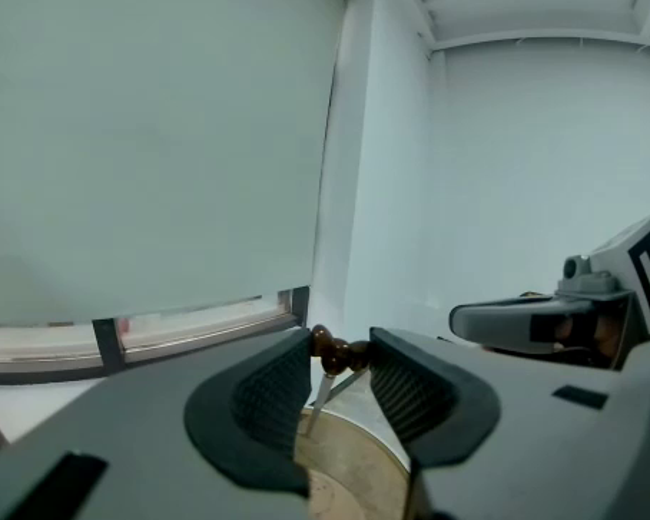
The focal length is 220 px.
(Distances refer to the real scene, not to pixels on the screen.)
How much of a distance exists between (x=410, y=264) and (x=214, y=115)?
4.845ft

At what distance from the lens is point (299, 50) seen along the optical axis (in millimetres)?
713

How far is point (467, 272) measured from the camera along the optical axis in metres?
1.497

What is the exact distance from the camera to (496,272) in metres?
1.357

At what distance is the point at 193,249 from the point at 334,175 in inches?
27.21

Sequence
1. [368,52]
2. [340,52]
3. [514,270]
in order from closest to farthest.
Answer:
[368,52] < [340,52] < [514,270]

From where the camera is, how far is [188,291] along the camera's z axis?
2.252 feet

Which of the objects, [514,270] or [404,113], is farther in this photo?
[514,270]

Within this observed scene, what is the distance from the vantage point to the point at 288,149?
83.7cm

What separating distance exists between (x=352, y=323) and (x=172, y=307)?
0.813 metres

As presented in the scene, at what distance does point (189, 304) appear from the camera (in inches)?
27.44

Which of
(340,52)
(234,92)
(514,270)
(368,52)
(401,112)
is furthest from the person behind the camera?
(514,270)

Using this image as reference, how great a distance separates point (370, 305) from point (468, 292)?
0.909m

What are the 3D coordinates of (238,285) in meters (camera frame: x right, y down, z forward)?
(-0.335, 0.104, 0.825)

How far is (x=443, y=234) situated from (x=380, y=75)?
1.246 metres

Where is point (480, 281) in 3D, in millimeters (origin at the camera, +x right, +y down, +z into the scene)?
(1180, 199, 1442)

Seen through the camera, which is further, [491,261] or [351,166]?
[491,261]

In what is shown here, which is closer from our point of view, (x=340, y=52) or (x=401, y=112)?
(x=340, y=52)

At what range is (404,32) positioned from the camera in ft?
3.107

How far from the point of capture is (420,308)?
1.771m

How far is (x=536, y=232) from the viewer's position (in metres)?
1.132

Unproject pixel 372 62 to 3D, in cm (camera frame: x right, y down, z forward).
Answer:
(22.9, -98.4, 79.9)

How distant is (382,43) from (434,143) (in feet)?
3.082
